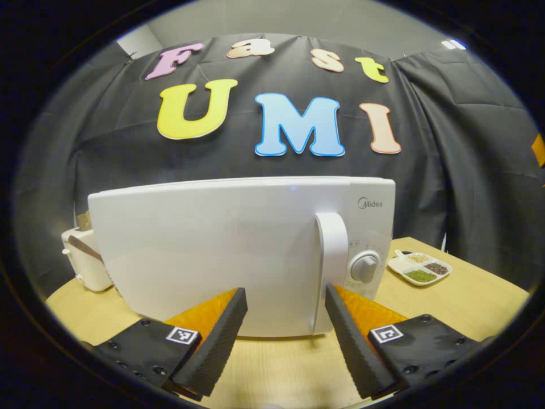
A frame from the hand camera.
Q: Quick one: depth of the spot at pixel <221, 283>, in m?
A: Looks like 0.180 metres.
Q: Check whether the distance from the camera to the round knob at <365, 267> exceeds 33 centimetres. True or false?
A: false
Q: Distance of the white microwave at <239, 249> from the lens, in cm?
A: Around 17.5 centimetres.
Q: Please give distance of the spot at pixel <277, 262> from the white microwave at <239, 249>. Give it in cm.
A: Estimated: 4.1 centimetres.
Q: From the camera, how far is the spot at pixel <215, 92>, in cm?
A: Roughly 60.7 centimetres from the viewpoint.
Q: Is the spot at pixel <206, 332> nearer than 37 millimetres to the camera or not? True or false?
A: false
